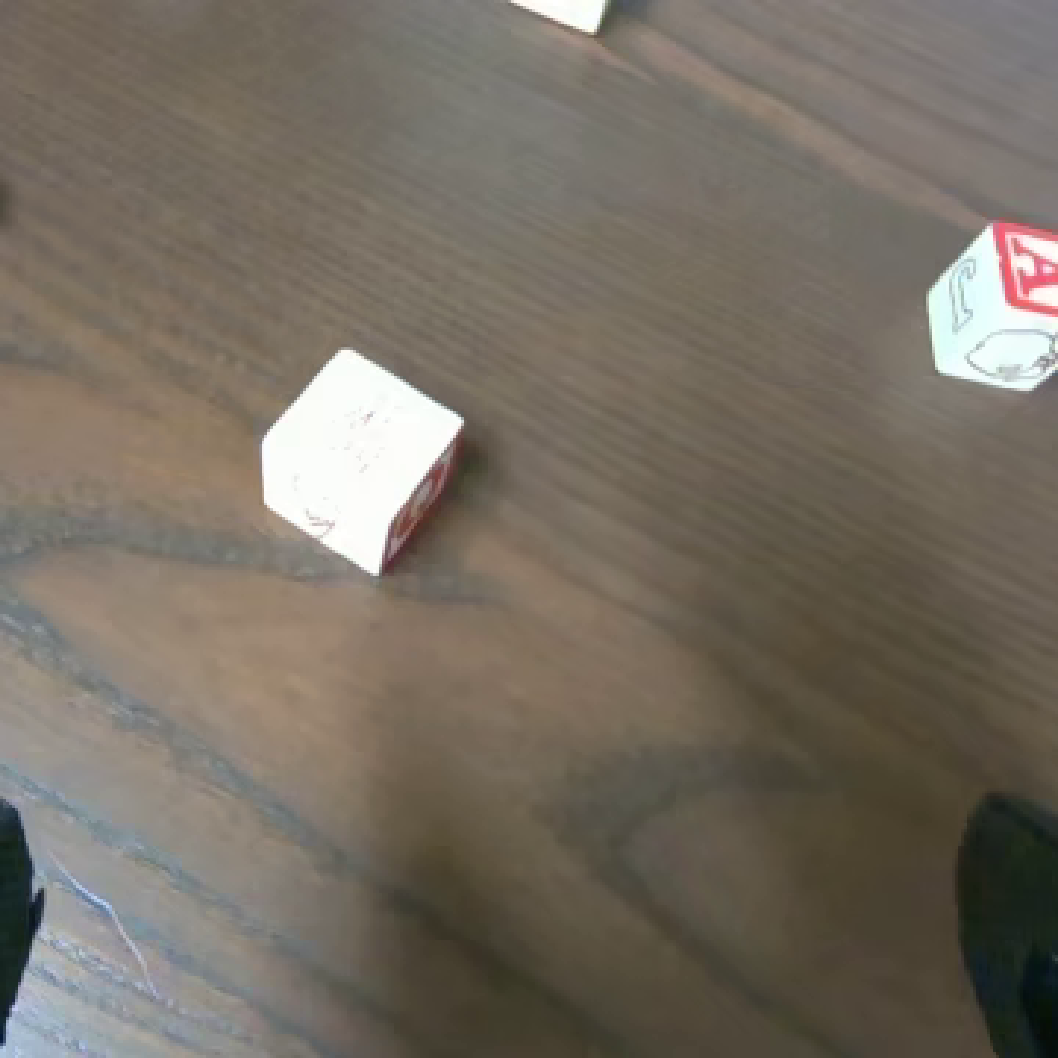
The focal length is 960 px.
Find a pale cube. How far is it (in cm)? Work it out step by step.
Position in the image: (1021, 304)
Opposite edges: (1003, 387), (1035, 232)
Apparent size = √((1035 - 1003)² + (387 - 232)²) = 158 px
Actual size ≈ 4.1 cm
Distance from the camera = focal length × actual size / apparent size = 960 × 4.1 / 158 = 24.9 cm
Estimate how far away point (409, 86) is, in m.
0.274
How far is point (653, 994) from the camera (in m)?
0.181
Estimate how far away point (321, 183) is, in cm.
25.3
